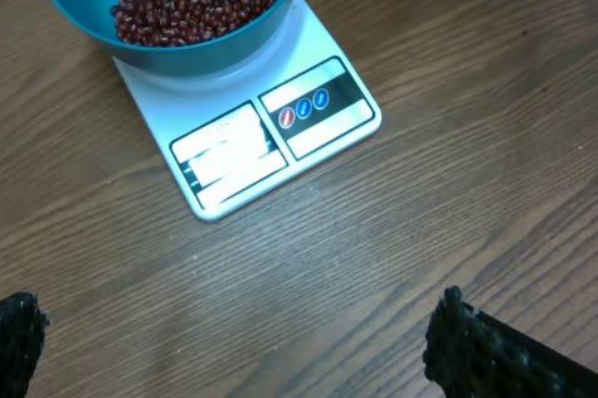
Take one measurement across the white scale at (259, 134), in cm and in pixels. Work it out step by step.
True size ≈ 15.0 cm
Edges: (159, 143), (340, 48)
Size in pixels = sqrt((340 - 159)^2 + (143 - 48)^2) = 204 px
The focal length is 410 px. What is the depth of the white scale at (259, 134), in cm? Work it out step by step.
Distance from the camera = focal length * true size / size in pixels = 410 * 15.0 / 204 = 30.1 cm
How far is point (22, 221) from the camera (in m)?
0.304
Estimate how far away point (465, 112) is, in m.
0.305
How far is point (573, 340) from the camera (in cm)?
25.6
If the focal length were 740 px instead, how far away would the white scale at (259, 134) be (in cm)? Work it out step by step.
Distance from the camera = focal length * true size / size in pixels = 740 * 15.0 / 204 = 54.4 cm
